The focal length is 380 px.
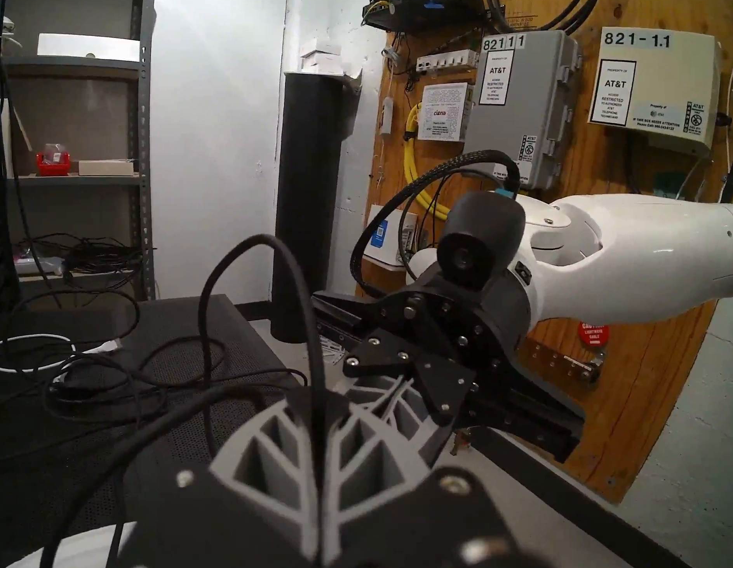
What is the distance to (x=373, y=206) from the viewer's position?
60.92 inches

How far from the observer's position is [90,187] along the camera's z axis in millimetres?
1341

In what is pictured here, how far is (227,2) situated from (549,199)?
152.8 centimetres

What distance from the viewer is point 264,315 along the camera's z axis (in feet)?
6.758

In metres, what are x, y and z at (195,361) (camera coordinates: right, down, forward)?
(-0.189, 0.086, 0.398)

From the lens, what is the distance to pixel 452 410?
5.61 inches

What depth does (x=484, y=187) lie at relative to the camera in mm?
1152

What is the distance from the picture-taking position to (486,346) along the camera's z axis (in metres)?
0.172

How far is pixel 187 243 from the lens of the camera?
168.8 centimetres

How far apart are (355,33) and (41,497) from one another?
6.205 ft

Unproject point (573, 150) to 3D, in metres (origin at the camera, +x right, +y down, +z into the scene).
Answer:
(0.528, -0.338, 0.955)

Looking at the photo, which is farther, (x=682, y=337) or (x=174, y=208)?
(x=174, y=208)

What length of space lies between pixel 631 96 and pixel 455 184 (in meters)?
0.584

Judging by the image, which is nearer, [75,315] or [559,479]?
[75,315]

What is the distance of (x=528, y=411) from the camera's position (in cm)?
16.3

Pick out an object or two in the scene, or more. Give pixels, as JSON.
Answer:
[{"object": "cord", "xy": [256, 242]}]

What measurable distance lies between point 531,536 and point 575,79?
1201 millimetres

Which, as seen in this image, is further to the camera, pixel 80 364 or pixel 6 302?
pixel 6 302
